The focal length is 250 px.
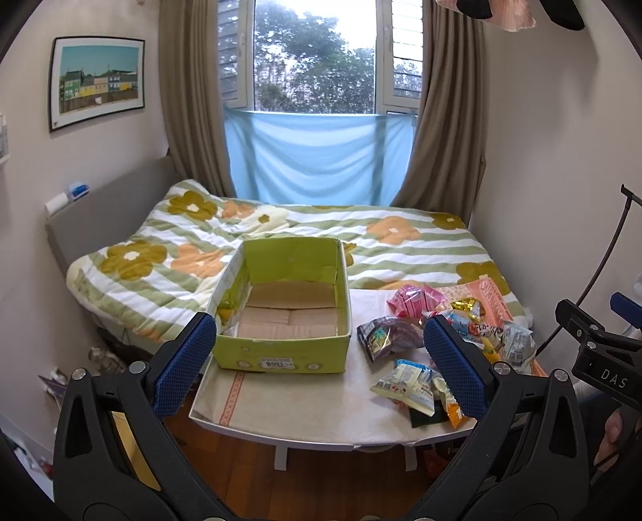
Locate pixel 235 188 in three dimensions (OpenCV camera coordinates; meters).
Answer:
(-0.668, -0.454, 1.802)

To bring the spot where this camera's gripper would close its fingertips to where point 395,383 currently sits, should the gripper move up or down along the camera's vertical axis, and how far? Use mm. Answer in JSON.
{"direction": "down", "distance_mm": 197}

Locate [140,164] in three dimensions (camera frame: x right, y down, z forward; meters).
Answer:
(-1.198, -0.545, 1.242)

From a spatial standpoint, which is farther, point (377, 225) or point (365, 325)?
point (377, 225)

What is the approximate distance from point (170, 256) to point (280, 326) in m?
0.760

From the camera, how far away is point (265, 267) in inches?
25.71

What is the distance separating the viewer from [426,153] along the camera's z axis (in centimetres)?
141.4

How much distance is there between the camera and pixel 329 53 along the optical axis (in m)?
1.372

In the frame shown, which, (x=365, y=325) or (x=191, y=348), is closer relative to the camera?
(x=191, y=348)

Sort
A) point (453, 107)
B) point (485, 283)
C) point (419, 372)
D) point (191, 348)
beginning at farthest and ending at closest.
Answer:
point (453, 107), point (485, 283), point (419, 372), point (191, 348)

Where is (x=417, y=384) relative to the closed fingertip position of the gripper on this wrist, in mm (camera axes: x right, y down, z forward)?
(161, 196, 216)

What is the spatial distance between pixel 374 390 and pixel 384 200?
1629 millimetres

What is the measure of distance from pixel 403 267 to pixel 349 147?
3.342 feet

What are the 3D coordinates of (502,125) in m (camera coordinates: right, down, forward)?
(1.100, -0.738, 1.057)

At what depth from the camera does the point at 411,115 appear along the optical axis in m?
1.493

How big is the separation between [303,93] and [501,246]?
1640mm

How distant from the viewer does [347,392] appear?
16.17 inches

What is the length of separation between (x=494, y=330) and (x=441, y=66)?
160.1cm

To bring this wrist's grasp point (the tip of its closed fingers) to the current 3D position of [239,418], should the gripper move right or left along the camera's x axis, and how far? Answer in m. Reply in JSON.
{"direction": "left", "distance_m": 0.146}

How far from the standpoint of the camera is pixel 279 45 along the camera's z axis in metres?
1.349

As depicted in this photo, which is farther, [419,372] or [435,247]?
[435,247]

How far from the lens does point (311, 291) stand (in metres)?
0.646

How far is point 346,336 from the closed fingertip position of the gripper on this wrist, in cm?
26.8

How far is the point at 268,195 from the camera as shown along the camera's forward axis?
1.876m

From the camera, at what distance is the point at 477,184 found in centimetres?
139.9

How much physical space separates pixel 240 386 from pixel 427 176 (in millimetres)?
1621

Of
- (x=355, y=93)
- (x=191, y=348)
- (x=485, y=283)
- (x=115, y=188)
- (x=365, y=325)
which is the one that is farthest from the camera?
(x=355, y=93)
